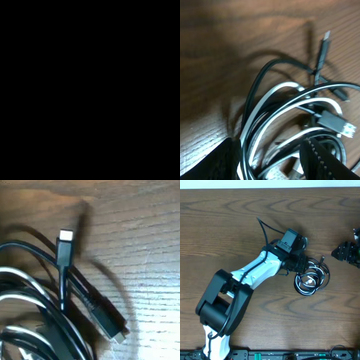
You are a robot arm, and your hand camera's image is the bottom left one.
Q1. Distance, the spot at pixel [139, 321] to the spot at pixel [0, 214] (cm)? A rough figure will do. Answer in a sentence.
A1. The direct distance between the spot at pixel [139, 321] and the spot at pixel [0, 214] works out to 13 cm.

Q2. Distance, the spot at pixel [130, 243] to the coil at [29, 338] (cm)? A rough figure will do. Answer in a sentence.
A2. The direct distance between the spot at pixel [130, 243] and the coil at [29, 338] works out to 10 cm.

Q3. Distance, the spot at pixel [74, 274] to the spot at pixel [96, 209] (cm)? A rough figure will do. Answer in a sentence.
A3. The direct distance between the spot at pixel [74, 274] and the spot at pixel [96, 209] works out to 5 cm.

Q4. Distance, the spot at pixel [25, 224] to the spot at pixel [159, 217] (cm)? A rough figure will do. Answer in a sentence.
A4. The direct distance between the spot at pixel [25, 224] and the spot at pixel [159, 217] works out to 10 cm.

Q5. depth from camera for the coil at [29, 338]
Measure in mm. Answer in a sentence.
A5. Seen from the camera, the coil at [29, 338] lies at a depth of 216 mm.

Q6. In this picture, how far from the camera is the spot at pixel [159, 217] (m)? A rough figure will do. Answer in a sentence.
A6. From the lens, the spot at pixel [159, 217] is about 0.16 m away.

